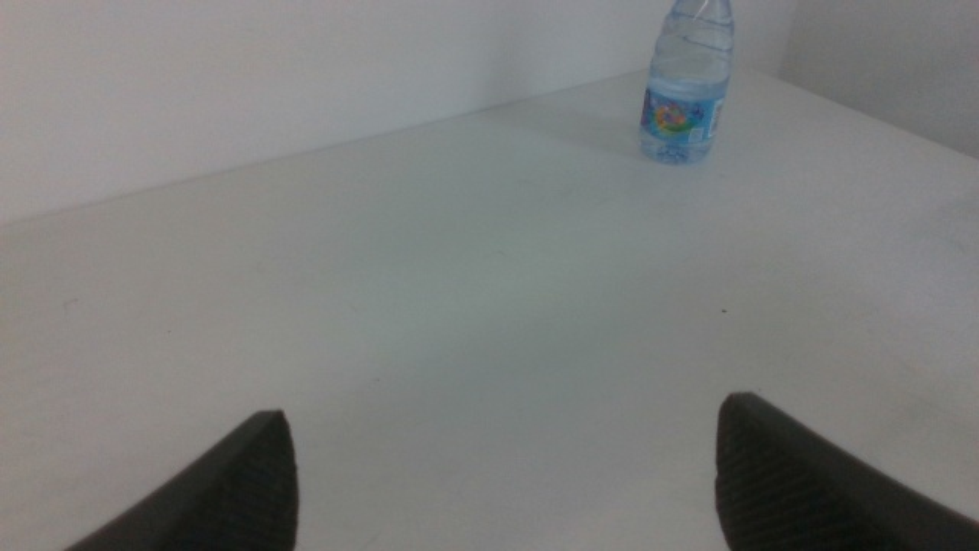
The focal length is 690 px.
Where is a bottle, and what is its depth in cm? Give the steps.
Location: (684, 92)
Edges: (649, 72), (727, 87)
Size in pixels = √((727 − 649)² + (87 − 72)²) = 79 px
Actual size ≈ 6.4 cm
Distance = focal length × actual size / size in pixels = 690 × 6.4 / 79 = 55.9 cm
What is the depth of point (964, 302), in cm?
45.8
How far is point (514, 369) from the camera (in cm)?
40.6
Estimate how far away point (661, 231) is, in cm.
52.7
